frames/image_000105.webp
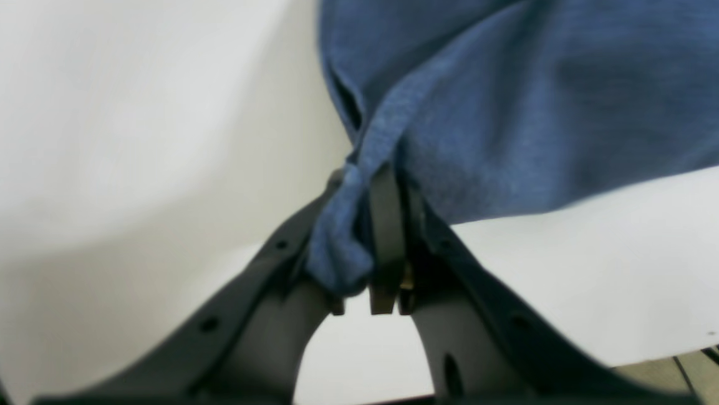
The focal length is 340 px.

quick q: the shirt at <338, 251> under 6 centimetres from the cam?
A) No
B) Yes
A
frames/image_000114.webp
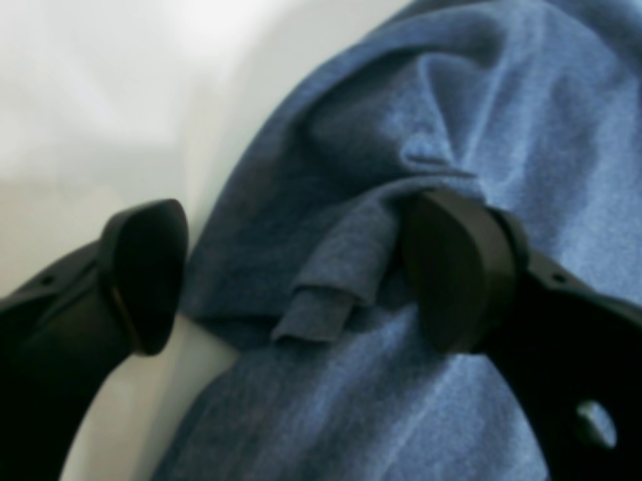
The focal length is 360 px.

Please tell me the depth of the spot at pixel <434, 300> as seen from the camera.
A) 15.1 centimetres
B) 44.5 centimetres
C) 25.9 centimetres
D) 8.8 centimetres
D
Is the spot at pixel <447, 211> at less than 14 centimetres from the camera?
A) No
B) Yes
B
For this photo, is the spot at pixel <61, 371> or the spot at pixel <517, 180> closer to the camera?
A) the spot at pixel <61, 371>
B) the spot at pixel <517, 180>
A
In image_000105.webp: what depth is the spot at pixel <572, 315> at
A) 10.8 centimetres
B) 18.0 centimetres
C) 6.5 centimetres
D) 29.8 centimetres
B
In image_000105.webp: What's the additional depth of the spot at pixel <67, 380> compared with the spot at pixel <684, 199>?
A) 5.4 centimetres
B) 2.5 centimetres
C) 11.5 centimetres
C
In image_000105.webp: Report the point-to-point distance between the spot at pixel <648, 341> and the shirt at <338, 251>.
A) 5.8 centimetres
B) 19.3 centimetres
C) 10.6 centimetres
B
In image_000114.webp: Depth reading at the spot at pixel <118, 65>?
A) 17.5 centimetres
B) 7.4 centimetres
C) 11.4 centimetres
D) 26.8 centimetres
C
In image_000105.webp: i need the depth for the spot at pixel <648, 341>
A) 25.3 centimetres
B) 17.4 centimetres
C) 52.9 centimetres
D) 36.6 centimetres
B
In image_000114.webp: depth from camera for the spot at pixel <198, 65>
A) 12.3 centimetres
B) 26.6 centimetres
A
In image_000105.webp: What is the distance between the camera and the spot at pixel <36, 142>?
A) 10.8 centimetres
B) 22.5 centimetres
B
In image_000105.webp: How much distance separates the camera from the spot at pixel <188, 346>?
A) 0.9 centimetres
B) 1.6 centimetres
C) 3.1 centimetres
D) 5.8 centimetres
D
